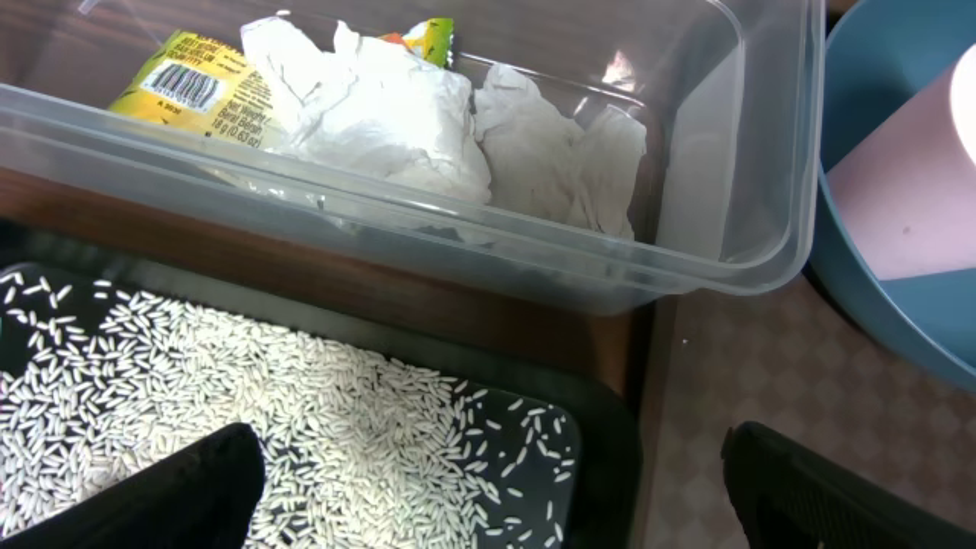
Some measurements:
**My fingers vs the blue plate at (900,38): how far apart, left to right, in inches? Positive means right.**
+8.0

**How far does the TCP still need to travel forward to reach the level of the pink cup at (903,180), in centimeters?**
10.4

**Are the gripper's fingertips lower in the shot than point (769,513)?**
No.

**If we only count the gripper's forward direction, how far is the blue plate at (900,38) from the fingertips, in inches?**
7.9

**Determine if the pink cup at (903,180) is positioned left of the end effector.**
No.

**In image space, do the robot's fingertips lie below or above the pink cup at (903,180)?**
Below.

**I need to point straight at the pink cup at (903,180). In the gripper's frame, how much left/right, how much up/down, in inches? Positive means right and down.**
[+5.9, -1.0]

